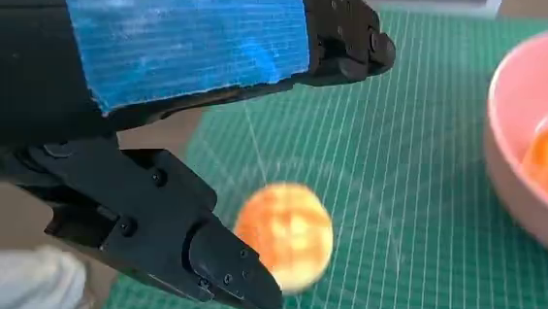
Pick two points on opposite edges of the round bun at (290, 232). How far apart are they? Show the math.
Real span ≈ 7.7 cm
Edges: (257, 191), (322, 272)
Span in the image = √((322 - 257)² + (272 - 191)²) = 104 px
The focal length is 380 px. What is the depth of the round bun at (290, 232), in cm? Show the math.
Depth = focal length × real span / span in the image = 380 × 7.7 / 104 = 28.1 cm
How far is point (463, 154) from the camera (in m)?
0.35
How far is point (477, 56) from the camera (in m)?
0.42
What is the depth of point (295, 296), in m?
0.28
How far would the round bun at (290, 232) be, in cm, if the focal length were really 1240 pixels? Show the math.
Depth = focal length × real span / span in the image = 1240 × 7.7 / 104 = 91.8 cm
